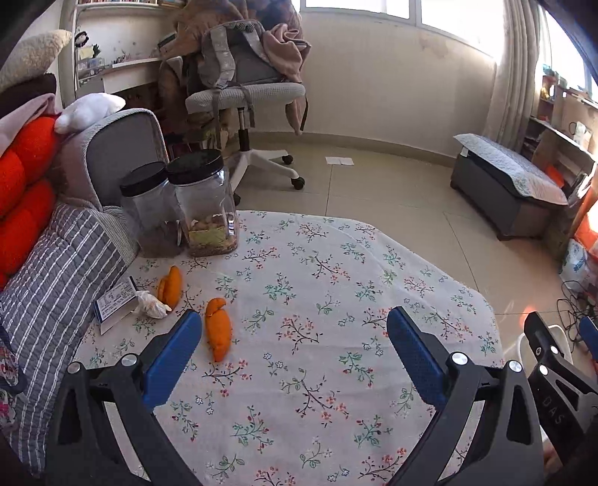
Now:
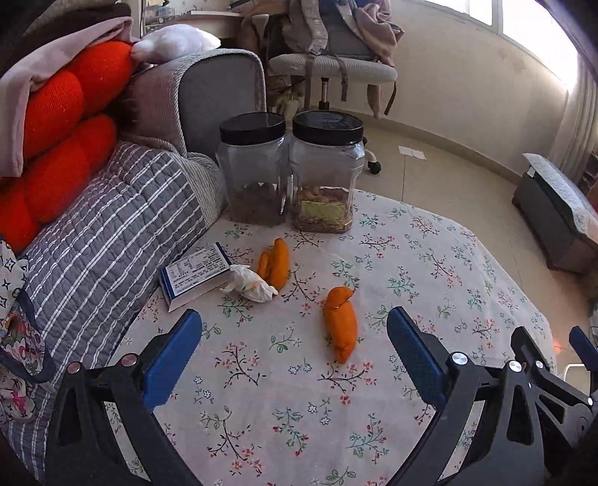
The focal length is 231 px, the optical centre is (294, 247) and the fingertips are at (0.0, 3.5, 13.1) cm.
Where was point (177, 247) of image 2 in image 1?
[105, 284]
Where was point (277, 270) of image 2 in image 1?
[171, 292]
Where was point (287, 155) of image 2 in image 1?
[174, 195]
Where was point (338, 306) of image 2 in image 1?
[212, 314]
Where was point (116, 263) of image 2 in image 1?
[60, 299]
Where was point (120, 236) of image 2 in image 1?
[60, 279]
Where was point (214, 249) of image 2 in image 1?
[128, 282]
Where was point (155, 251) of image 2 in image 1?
[88, 288]
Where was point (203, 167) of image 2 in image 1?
[114, 217]
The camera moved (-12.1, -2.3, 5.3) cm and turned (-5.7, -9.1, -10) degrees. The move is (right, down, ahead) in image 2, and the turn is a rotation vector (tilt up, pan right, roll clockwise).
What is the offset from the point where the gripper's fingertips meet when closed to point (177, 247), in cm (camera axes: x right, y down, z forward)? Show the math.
Same point in image 1: (105, 284)
Lens distortion: too large to triangulate
Depth by eye ≈ 30.6 cm
Right of the camera ≈ -17.1 cm
Down from the camera ≈ 0.0 cm
From the fingertips = (right, down, depth) − fingertips = (-17.1, 0.0, 30.6) − (0.0, 3.5, 13.1) = (-17.1, -3.5, 17.5) cm
Between the fingers? no
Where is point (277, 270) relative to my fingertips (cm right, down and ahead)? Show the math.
Same point in image 1: (171, 292)
Lens distortion: too large to triangulate
Depth by eye ≈ 28.3 cm
Right of the camera = (x − centre x) × depth / focal length = (277 − 294) × 28.3 / 231 = -2.1 cm
Down from the camera = (y − centre y) × depth / focal length = (270 − 247) × 28.3 / 231 = 2.8 cm
From the fingertips = (right, down, depth) − fingertips = (-2.1, 2.8, 28.3) − (0.0, 3.5, 13.1) = (-2.1, -0.7, 15.2) cm
Between the fingers? no
